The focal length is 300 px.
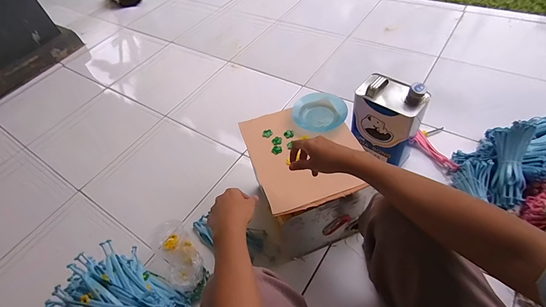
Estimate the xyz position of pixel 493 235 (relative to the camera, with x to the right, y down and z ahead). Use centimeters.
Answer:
(21.8, 8.1, 29.3)

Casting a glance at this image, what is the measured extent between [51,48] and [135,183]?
3.224 ft

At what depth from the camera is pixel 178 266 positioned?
2.518 feet

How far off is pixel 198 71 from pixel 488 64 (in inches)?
55.10

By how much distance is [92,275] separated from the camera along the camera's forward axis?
2.078 ft

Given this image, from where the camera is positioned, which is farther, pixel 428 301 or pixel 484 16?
pixel 484 16

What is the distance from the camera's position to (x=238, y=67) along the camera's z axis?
1275 millimetres

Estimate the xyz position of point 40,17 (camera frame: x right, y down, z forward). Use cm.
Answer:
(-107.0, -62.6, 136.9)

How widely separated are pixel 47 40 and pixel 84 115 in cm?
41.9

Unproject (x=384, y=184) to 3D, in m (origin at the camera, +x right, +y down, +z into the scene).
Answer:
(0.145, 0.040, 0.385)

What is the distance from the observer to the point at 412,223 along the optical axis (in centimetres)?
36.6

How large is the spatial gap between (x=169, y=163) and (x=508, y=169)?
0.952 m

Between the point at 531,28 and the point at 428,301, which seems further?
the point at 531,28

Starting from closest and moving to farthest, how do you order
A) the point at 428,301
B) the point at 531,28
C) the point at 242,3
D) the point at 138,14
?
the point at 428,301 → the point at 531,28 → the point at 242,3 → the point at 138,14

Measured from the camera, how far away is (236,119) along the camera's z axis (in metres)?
1.300

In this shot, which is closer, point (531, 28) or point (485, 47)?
point (531, 28)

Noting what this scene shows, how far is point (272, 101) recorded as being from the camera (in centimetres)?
123.2

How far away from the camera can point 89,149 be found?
1348 mm

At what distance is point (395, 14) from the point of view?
1.459m

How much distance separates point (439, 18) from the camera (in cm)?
130.3

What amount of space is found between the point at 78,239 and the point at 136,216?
0.174m

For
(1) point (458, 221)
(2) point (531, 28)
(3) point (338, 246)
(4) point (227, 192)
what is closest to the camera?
(1) point (458, 221)

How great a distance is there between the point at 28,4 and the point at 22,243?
108.0cm
